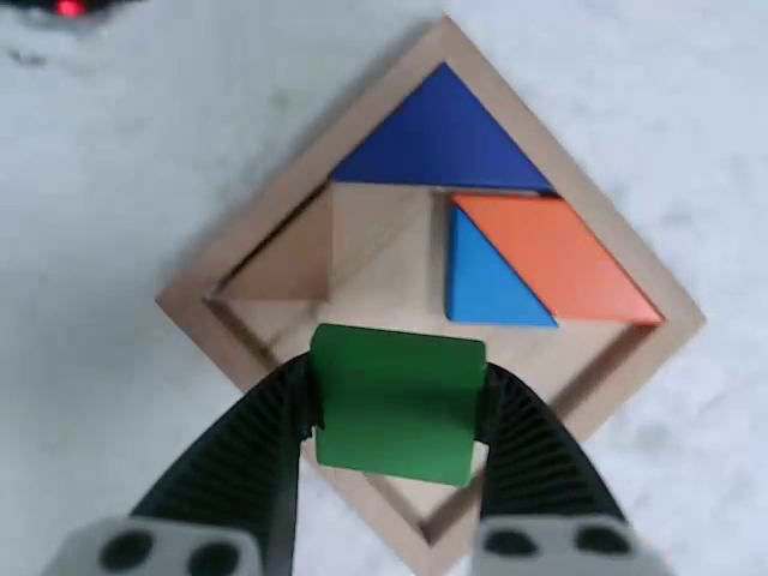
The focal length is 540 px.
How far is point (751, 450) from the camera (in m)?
0.198
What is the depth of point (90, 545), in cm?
7.2
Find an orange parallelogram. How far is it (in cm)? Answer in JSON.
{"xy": [558, 257], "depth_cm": 17.7}
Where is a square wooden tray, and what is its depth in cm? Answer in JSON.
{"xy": [205, 294], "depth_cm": 17.4}
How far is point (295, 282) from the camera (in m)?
0.177
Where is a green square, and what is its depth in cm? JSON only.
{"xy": [396, 402], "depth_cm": 12.0}
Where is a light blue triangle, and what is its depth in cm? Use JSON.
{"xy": [480, 282], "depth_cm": 17.6}
